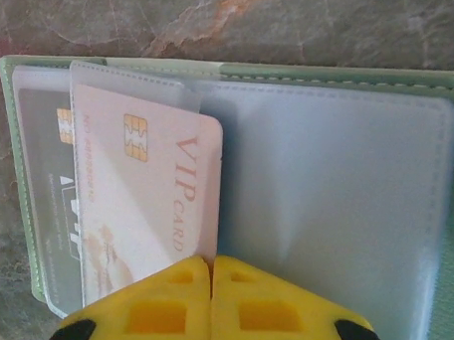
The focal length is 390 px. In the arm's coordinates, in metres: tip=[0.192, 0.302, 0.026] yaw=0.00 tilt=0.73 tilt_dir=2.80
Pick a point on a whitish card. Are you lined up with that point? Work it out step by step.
Whitish card: at (154, 194)
Where the gripper would land, going straight down: (242, 258)
Error right in the picture ≈ -0.017 m
Error up in the picture ≈ 0.018 m
Picture right, in the arm's axes = (cos(yaw), sin(yaw)) = (cos(0.00), sin(0.00)) = (1.000, 0.000)
Picture up, in the arm's axes = (-sin(yaw), cos(yaw)) = (0.000, 1.000)
Move = error right × picture right + error up × picture up = -0.017 × (1.000, 0.000) + 0.018 × (0.000, 1.000) = (-0.017, 0.018) m
Target = tip + move = (0.192, 0.302) + (-0.017, 0.018) = (0.175, 0.320) m
Distance to move = √((-0.017)² + 0.018²) = 0.025 m
Lined up (within 0.02 m)? 0.025 ≥ 0.02, so no
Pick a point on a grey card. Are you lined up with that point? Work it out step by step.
Grey card: at (41, 184)
Where the gripper would land, going straight down: (242, 258)
Error right in the picture ≈ -0.078 m
Error up in the picture ≈ 0.005 m
Picture right, in the arm's axes = (cos(yaw), sin(yaw)) = (cos(0.00), sin(0.00)) = (1.000, 0.000)
Picture up, in the arm's axes = (-sin(yaw), cos(yaw)) = (0.000, 1.000)
Move = error right × picture right + error up × picture up = -0.078 × (1.000, 0.000) + 0.005 × (0.000, 1.000) = (-0.078, 0.005) m
Target = tip + move = (0.192, 0.302) + (-0.078, 0.005) = (0.114, 0.307) m
Distance to move = √((-0.078)² + 0.005²) = 0.078 m
Lined up (within 0.02 m)? 0.078 ≥ 0.02, so no
